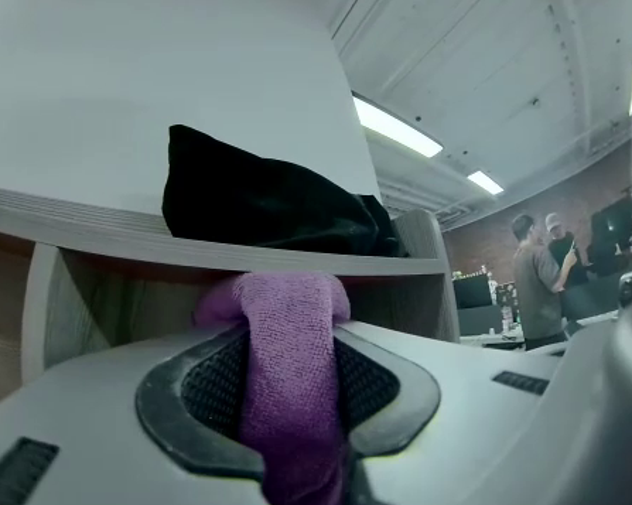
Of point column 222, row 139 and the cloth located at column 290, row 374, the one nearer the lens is the cloth located at column 290, row 374.
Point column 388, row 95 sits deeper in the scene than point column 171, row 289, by 144 centimeters.
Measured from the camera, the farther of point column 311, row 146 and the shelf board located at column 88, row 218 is point column 311, row 146.
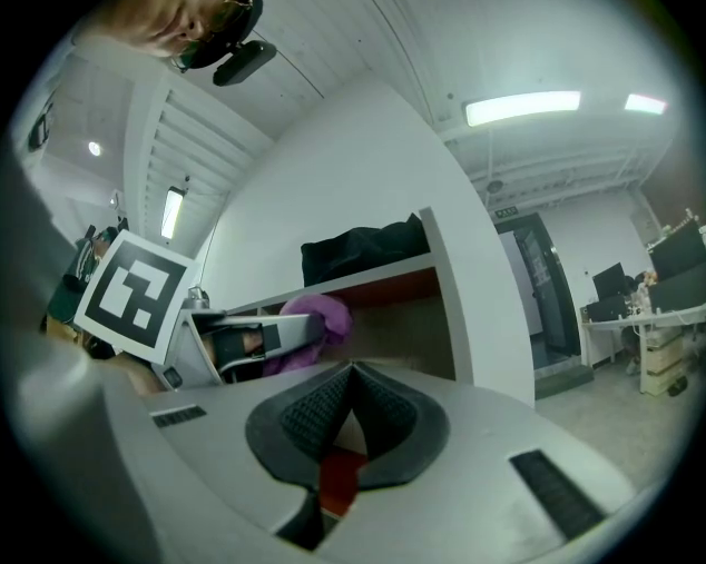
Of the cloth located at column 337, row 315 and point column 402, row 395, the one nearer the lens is point column 402, row 395.
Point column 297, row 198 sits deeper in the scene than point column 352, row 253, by 33 centimeters.
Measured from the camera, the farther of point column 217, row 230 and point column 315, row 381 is point column 217, row 230.
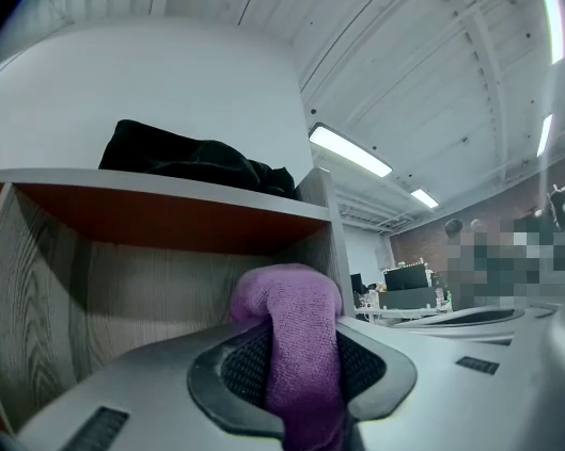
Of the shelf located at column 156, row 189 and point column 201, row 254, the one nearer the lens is the shelf located at column 156, row 189.
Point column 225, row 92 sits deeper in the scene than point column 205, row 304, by 16 centimeters.
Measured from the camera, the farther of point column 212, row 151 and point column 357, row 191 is point column 357, row 191.
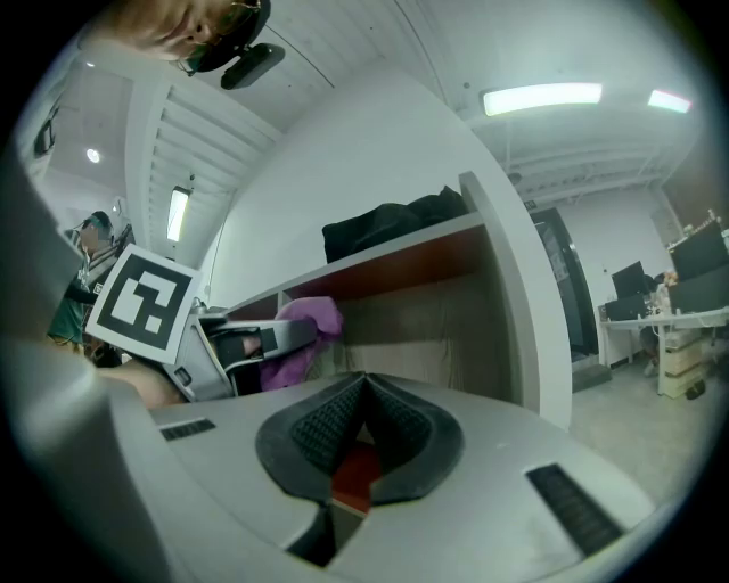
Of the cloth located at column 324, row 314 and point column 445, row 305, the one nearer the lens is the cloth located at column 324, row 314.
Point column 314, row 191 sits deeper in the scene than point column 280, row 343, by 36 centimeters.
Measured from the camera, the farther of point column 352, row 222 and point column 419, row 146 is point column 419, row 146.
